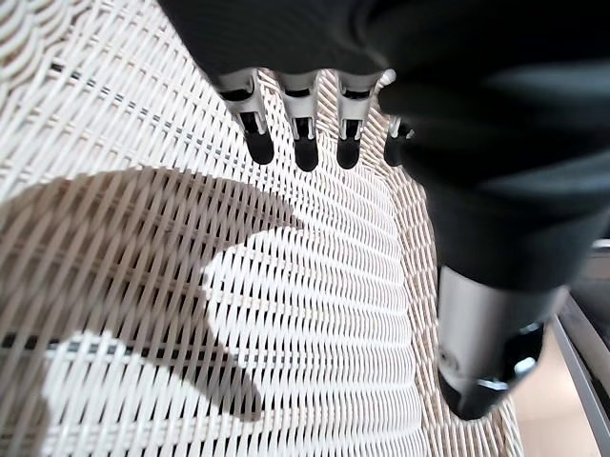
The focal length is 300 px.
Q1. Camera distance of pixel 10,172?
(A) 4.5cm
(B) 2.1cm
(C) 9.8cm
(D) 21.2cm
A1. (C) 9.8cm

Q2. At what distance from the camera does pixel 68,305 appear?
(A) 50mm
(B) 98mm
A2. (B) 98mm

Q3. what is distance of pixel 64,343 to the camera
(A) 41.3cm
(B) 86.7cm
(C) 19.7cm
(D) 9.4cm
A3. (D) 9.4cm

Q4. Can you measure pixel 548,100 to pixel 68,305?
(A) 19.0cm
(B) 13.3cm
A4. (B) 13.3cm

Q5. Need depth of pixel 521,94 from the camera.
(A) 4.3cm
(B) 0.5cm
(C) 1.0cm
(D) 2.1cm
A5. (A) 4.3cm

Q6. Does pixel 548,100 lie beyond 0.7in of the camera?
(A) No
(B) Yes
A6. (B) Yes

